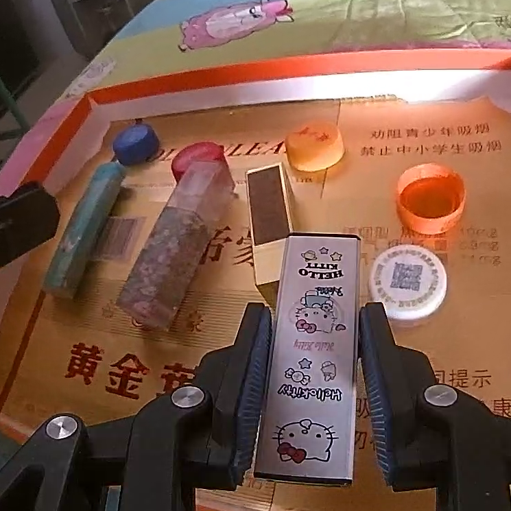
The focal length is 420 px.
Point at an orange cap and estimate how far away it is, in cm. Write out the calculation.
Pixel: (430, 192)
Endpoints: (396, 199), (465, 199)
Size in pixels = 465 - 396 = 69 px
Actual size ~ 2.9 cm
Distance = focal length * actual size / size in pixels = 420 * 2.9 / 69 = 17.7 cm
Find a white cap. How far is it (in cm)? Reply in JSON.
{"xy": [407, 279], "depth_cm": 15.0}
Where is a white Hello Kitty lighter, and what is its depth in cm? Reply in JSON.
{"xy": [309, 421], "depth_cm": 9.9}
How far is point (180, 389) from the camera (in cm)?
8.0
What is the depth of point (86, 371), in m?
0.16
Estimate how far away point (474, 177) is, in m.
0.19
